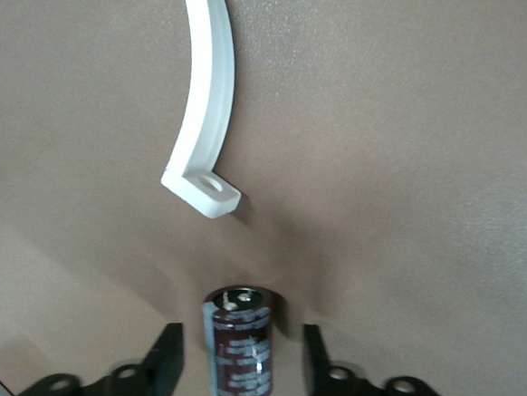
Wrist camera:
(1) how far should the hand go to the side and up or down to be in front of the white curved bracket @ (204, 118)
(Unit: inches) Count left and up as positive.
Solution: (+0.4, +4.0)
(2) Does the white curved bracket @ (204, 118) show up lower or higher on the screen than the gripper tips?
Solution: higher
